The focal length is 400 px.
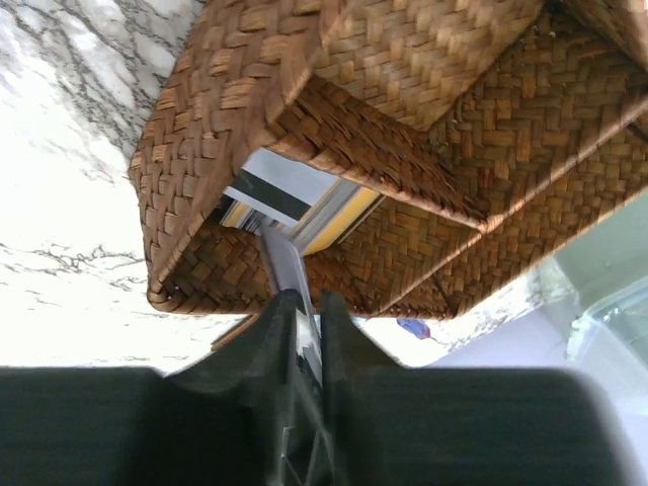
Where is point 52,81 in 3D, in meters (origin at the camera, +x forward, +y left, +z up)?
(0.155, 0.109, 0.066)

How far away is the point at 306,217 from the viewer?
0.227 metres

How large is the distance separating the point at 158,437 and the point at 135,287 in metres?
0.270

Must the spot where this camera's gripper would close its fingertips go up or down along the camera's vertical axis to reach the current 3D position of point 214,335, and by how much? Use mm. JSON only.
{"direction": "down", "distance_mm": 66}

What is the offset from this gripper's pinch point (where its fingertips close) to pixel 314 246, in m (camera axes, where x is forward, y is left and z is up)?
(0.103, 0.002, 0.020)

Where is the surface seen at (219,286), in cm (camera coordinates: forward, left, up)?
(19.3, 5.3, -1.9)

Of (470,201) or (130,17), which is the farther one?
(470,201)

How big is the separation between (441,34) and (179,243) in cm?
16.3

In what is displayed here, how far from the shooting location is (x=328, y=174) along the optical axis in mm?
202

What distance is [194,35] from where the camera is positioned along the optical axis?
0.493 ft

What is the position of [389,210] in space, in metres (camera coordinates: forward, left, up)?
(0.264, -0.041, 0.025)

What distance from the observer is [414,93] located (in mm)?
223

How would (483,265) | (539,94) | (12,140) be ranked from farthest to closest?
(483,265), (539,94), (12,140)

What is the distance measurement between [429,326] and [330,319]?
53.7 cm

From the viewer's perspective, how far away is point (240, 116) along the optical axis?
11.4cm

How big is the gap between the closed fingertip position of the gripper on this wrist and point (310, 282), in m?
0.091

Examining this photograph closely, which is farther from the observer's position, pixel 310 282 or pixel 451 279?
pixel 451 279

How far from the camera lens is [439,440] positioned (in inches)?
1.18

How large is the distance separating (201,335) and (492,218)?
0.283 meters

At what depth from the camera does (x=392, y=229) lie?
0.261 meters

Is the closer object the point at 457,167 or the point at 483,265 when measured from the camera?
the point at 457,167

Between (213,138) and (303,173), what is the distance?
79mm

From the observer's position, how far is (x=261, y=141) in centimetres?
11.4

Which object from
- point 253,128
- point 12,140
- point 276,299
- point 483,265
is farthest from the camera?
point 483,265

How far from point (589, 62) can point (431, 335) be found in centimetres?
53.4

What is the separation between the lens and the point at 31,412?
3.1 cm

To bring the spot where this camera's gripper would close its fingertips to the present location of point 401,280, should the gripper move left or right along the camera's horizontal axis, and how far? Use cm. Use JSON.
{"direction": "right", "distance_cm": 5.3}
